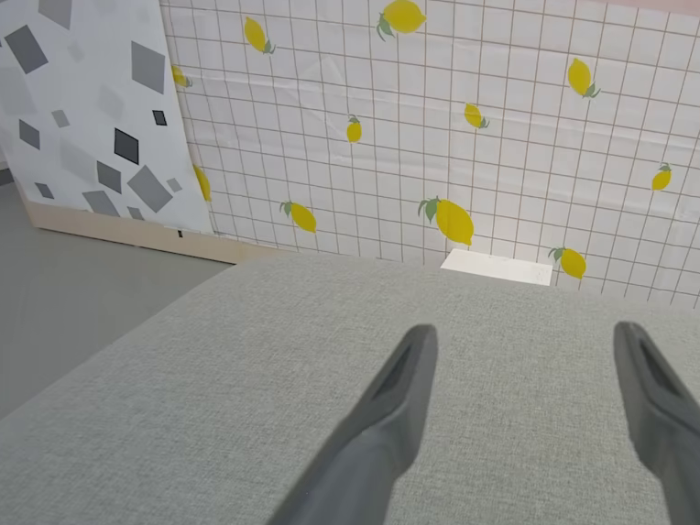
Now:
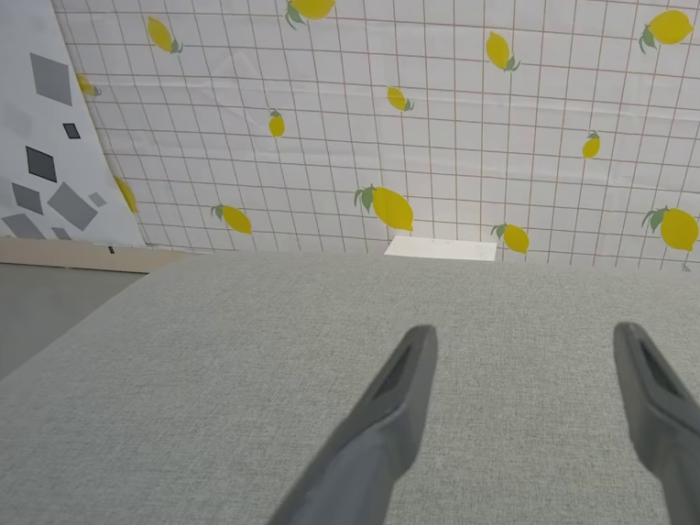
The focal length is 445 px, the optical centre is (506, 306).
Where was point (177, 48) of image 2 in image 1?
[269, 49]
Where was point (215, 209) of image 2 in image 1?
[284, 205]
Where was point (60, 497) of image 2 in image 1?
[151, 497]
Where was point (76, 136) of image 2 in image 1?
[163, 123]
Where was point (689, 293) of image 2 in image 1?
out of view
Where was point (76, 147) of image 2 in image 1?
[162, 133]
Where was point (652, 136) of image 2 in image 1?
out of view
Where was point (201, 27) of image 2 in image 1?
[294, 31]
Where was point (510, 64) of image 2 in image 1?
[590, 91]
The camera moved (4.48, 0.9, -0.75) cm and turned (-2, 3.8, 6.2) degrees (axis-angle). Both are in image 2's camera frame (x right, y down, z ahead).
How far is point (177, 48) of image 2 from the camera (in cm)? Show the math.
Match in image 1: (269, 49)
Lens distortion: too large to triangulate
Depth ≈ 75.9 cm
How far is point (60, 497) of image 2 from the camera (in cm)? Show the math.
Match in image 1: (151, 497)
Lens distortion: too large to triangulate
Depth ≈ 20.6 cm
